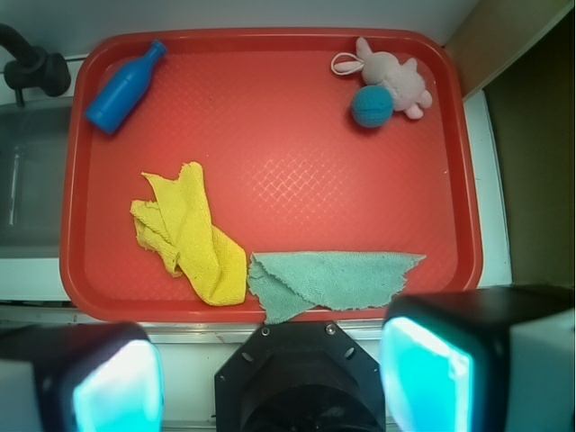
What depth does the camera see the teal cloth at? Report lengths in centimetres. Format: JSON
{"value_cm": 28.0}

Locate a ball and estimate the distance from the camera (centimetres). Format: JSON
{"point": [371, 106], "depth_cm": 28.0}

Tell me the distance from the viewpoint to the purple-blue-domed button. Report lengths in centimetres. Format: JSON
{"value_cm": null}

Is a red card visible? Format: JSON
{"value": false}

